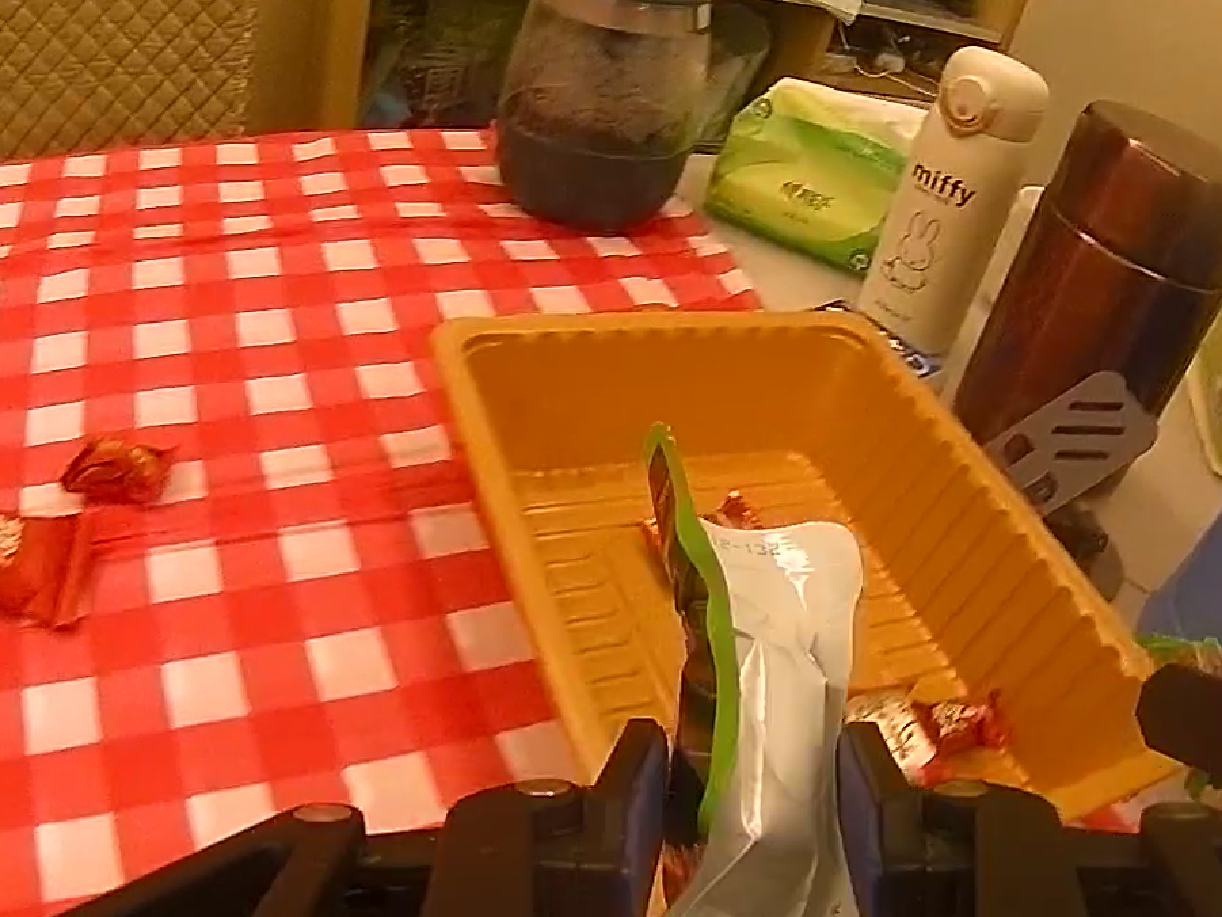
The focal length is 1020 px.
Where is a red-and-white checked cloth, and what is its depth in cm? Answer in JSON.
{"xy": [106, 346], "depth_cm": 42.1}
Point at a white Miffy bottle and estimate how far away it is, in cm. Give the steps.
Pixel: (954, 197)
Endpoints: (900, 181), (1003, 222)
Size in the image = sqrt((1003 - 900)^2 + (222 - 181)^2) = 111 px
Physical size ≈ 6.4 cm
Distance = focal length * physical size / size in the image = 1020 * 6.4 / 111 = 58.8 cm
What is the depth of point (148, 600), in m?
0.327
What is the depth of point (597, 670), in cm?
36.6
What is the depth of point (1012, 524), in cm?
40.1
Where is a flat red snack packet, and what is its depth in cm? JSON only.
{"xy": [4, 563], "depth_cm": 29.2}
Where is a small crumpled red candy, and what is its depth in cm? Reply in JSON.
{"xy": [115, 468], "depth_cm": 34.9}
